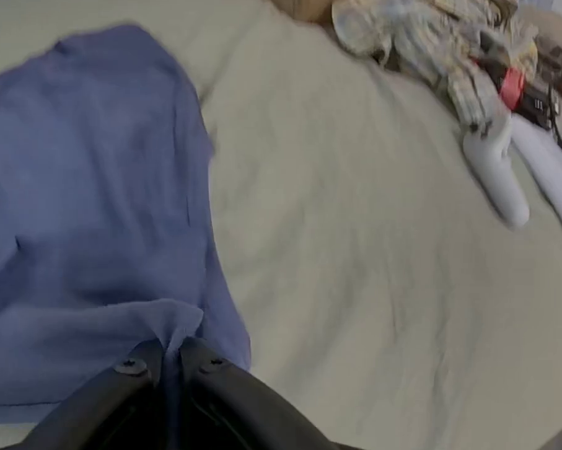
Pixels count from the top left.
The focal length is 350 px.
1. Checking: how far is pixel (2,317) from pixel (298,187), in inches?
9.7
2. Range to pixel (374,4), in inches?
17.6
3. How far away does pixel (383,58) sit from the point where this was shot, in inches?
16.7
4. If you stretched a string from pixel (383,58) straight to pixel (374,4), how long would it be, in inches?
4.1
